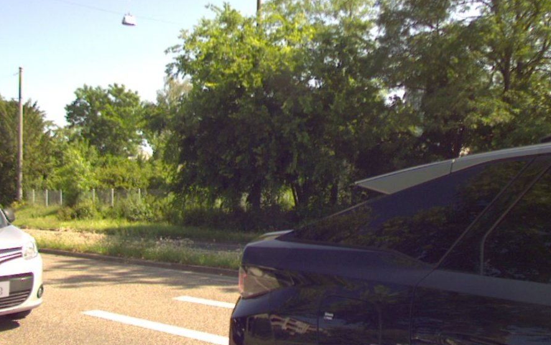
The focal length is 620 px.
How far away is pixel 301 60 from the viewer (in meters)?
21.1

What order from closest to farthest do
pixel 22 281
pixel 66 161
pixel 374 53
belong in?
pixel 22 281 → pixel 374 53 → pixel 66 161

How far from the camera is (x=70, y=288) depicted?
9.58 metres

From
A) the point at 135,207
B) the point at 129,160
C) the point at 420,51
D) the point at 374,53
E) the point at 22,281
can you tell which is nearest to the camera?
the point at 22,281

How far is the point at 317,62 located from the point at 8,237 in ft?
52.5

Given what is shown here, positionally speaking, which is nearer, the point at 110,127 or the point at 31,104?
the point at 31,104

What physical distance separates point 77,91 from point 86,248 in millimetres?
52347

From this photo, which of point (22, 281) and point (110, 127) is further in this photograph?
point (110, 127)

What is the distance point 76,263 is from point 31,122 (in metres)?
40.9

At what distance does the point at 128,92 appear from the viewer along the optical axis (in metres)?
63.1

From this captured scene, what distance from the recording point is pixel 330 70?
22907 mm

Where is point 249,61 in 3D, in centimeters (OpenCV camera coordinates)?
(-94, -380, 2210)

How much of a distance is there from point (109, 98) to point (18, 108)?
16474mm

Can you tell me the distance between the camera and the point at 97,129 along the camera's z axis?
59631 millimetres

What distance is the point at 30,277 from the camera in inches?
259

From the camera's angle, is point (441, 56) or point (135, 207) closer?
point (441, 56)

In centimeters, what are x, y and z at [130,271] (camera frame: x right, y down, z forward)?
(-278, 184, 1170)

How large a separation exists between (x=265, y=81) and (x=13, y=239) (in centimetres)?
1706

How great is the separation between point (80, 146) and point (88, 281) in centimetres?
4647

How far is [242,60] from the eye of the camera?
22.8m

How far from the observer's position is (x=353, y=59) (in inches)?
907

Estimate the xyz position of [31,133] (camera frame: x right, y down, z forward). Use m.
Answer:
(-19.73, -3.07, 49.06)

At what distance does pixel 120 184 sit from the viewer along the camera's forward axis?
51.4 metres
